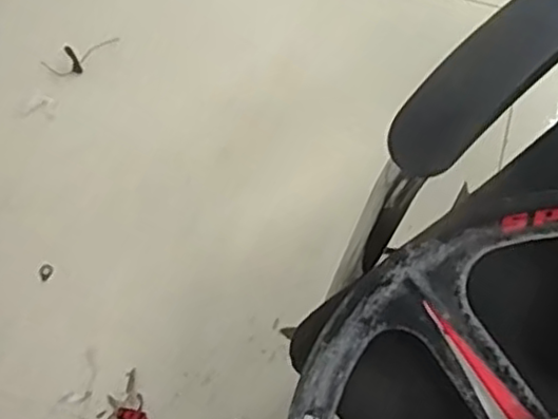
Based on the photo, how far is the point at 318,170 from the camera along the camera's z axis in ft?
3.367

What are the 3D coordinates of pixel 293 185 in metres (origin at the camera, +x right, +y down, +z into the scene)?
(0.024, -0.036, 1.034)

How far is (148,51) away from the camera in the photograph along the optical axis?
1192 mm

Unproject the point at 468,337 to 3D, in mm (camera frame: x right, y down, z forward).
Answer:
(128, 85, 478)

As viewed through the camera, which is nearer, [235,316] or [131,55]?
[235,316]

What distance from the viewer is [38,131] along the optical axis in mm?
1143

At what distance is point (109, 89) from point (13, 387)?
0.468 m

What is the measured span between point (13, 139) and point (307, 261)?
49.5 centimetres

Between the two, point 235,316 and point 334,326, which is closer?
point 334,326

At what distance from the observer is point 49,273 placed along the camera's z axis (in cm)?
105.6

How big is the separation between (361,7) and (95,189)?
1.766 feet

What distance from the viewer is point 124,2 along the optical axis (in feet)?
3.978

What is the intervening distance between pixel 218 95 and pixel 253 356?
1.425 ft

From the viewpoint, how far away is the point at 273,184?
104.1 cm

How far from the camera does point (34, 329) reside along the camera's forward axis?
102.8 cm

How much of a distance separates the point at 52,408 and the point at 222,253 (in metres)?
0.297

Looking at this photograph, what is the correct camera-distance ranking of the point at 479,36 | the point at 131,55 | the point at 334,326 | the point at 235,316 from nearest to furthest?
the point at 479,36 → the point at 334,326 → the point at 235,316 → the point at 131,55

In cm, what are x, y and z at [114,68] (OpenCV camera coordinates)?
(-26.4, -23.1, 117.8)

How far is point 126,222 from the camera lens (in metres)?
1.075

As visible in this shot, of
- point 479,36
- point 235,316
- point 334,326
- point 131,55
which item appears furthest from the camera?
point 131,55

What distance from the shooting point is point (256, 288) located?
1.017 meters

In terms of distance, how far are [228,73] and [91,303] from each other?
429 millimetres

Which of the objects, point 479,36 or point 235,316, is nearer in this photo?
point 479,36
